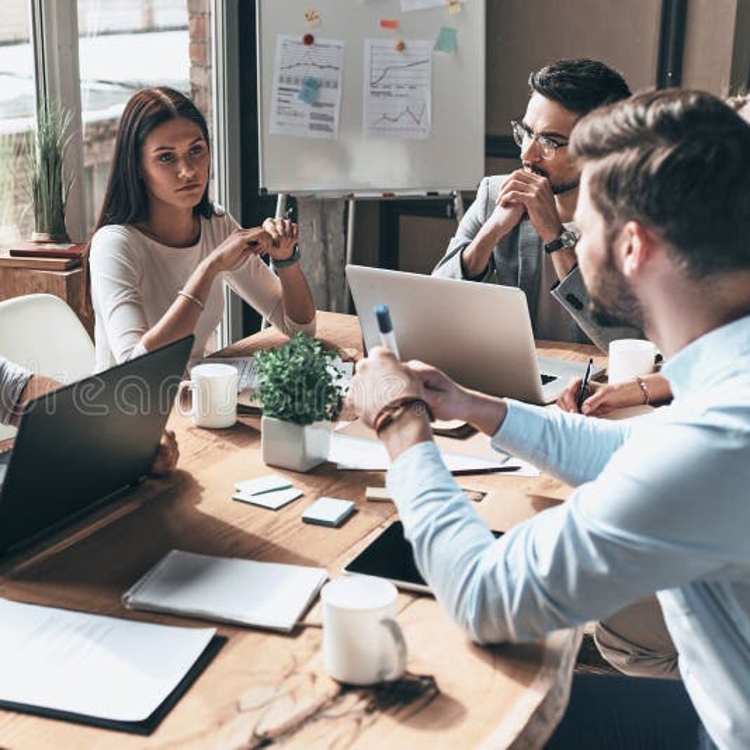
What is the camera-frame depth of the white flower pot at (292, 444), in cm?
176.2
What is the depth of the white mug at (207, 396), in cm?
195.1
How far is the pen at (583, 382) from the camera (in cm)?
199.5
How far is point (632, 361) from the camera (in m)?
2.100
